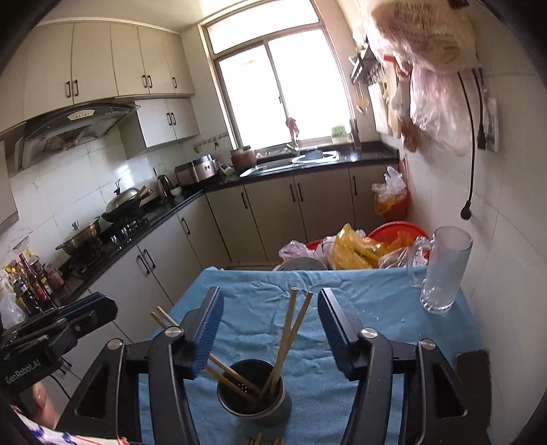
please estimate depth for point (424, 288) 32.1 cm
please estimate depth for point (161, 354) 6.2 cm
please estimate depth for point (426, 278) 31.1 cm
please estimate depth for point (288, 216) 150.3 cm
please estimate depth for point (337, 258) 76.5 cm
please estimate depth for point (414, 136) 65.8 cm
